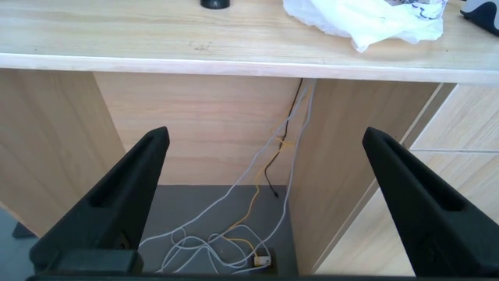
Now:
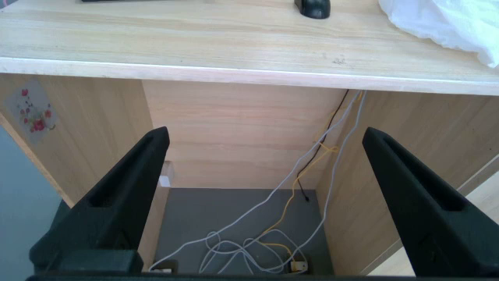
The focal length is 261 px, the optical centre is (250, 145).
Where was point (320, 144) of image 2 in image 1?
[283, 139]
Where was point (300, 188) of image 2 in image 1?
[268, 184]
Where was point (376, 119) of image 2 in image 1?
[324, 111]
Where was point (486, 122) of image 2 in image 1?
[394, 110]
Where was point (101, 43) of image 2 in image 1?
out of view
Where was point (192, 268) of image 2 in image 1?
[156, 263]
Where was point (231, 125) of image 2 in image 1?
[191, 120]
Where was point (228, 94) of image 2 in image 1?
[182, 89]
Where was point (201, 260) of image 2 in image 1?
[165, 255]
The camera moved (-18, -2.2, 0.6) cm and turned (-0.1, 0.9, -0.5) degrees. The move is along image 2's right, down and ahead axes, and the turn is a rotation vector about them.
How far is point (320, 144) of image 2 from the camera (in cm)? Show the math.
Match in image 1: (283, 139)
Lens distortion: small
Corrected for the turn = (283, 139) rotated by (0.1, -0.9, 0.5) degrees = (279, 139)
Disparity in x = 279 - 320 = -41 px
Pixels from centre = 279 - 250 = 29 px
Depth = (focal length * move right - pixels from centre * move ahead) / disparity = (261 * (-18) - 29 * 0.6) / (-41) = (-4698 - 17.4) / (-41) = -4715.4 / (-41) = 115.0 cm
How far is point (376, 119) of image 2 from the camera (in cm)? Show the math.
Match in image 1: (324, 111)
Lens distortion: small
Corrected for the turn = (324, 111) rotated by (0.1, -0.9, 0.5) degrees = (320, 111)
Disparity in x = 320 - 376 = -56 px
Pixels from centre = 320 - 250 = 70 px
Depth = (focal length * move right - pixels from centre * move ahead) / disparity = (261 * (-18) - 70 * 0.6) / (-56) = (-4698 - 42) / (-56) = -4740 / (-56) = 84.6 cm
